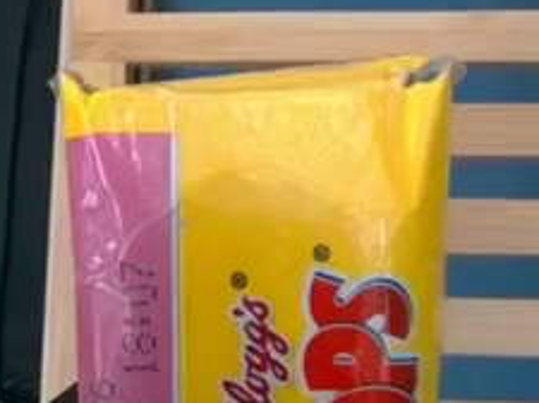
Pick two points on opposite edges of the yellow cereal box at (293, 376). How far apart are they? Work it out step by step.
Actual size ≈ 3.6 cm
Edges: (80, 376), (437, 376)
Size in pixels = 437 − 80 = 357 px
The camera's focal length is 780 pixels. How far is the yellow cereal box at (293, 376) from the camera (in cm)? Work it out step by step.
Distance = focal length × actual size ÷ size in pixels = 780 × 3.6 ÷ 357 = 7.9 cm
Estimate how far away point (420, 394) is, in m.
0.077
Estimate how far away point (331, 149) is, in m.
0.077
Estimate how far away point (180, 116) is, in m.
0.078
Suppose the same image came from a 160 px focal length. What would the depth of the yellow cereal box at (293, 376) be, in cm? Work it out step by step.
Distance = focal length × actual size ÷ size in pixels = 160 × 3.6 ÷ 357 = 1.6 cm
